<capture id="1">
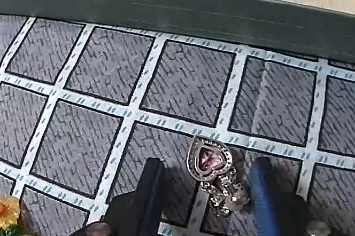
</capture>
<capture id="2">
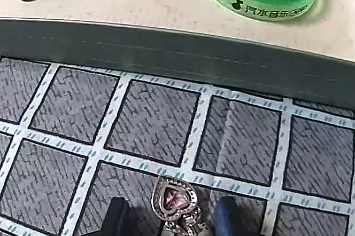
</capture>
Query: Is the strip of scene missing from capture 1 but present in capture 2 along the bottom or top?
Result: top
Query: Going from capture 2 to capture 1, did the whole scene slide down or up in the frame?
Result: up
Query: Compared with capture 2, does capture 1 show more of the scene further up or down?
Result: down
